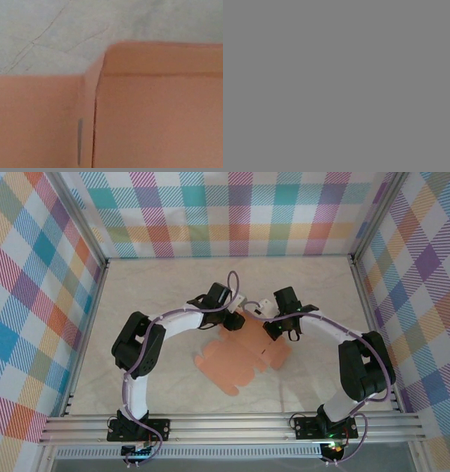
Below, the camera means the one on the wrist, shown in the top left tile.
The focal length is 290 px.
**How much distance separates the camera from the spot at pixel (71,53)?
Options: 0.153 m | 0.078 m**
0.153 m

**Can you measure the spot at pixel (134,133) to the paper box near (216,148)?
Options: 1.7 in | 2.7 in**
1.7 in

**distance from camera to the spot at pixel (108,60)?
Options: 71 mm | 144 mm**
144 mm

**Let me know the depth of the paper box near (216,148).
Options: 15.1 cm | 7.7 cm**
15.1 cm

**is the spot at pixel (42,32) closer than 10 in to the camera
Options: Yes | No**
Yes

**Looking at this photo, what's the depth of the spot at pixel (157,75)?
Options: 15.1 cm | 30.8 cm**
15.1 cm

